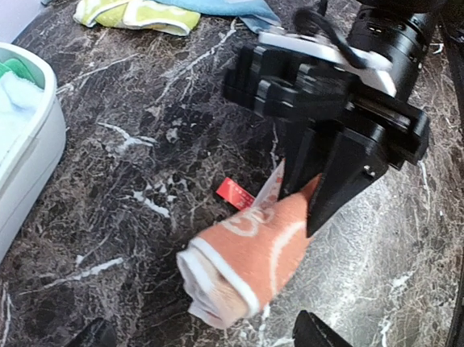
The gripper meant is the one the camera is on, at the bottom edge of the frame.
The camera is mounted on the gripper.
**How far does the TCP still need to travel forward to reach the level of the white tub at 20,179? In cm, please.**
11.8 cm

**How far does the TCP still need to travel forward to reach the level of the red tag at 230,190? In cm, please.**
14.5 cm

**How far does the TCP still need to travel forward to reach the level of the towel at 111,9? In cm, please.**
33.2 cm

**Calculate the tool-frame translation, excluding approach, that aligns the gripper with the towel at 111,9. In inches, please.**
left by 5.0 in; up by 7.2 in

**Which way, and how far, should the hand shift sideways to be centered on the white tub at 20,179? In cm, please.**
left by 15.0 cm

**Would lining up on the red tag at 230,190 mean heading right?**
yes

